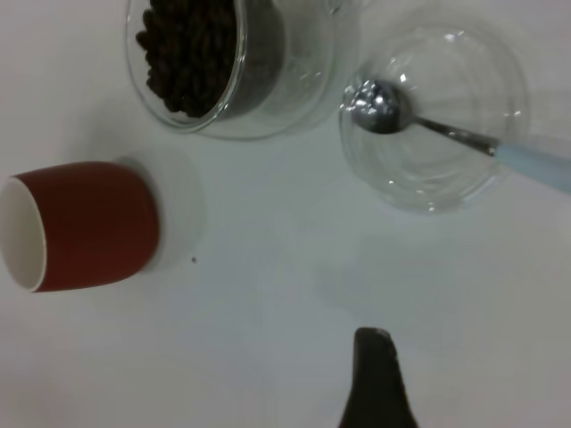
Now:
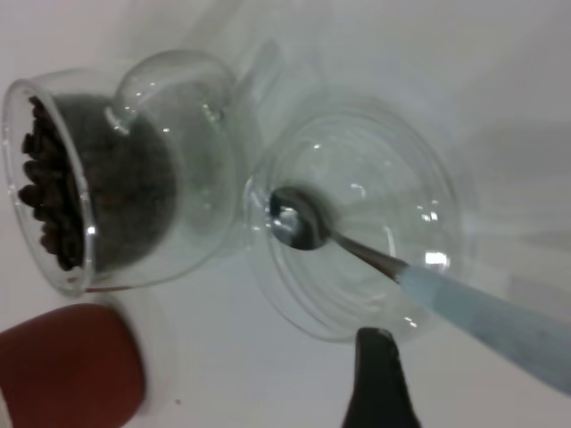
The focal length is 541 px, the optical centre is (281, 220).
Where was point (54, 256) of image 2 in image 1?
[162, 99]
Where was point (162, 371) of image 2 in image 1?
[183, 233]
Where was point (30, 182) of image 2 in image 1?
[148, 28]
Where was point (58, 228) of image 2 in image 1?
[171, 74]
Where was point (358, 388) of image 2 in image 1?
on the gripper
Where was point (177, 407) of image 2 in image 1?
[191, 264]
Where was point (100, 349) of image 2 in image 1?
[130, 204]
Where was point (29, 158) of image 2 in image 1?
[150, 6]
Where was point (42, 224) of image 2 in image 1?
[149, 69]
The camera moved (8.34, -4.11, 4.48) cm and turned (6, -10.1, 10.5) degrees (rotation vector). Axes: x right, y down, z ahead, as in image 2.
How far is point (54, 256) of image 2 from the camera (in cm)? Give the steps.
Match in image 1: (162, 99)
Lens distortion: small
Without the rotation = (162, 99) rotated by (-6, 10.1, -10.5) degrees = (246, 174)
Disparity in x = 246 - 54 = 192 px
Pixels from centre = 246 - 281 = -35 px
Depth = (focal length · move right - pixels from centre · move ahead) / disparity = (541 · 8.34 - (-35) · 4.48) / 192 = (4511.94 - (-156.8)) / 192 = 4668.74 / 192 = 24.3 cm
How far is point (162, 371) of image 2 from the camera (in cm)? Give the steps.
Match in image 1: (183, 233)
Lens distortion: small
Without the rotation = (183, 233) rotated by (-6, 10.1, -10.5) degrees = (288, 298)
Disparity in x = 288 - 162 = 126 px
Pixels from centre = 288 - 281 = 7 px
Depth = (focal length · move right - pixels from centre · move ahead) / disparity = (541 · 8.34 - 7 · 4.48) / 126 = (4511.94 - 31.36) / 126 = 4480.58 / 126 = 35.6 cm
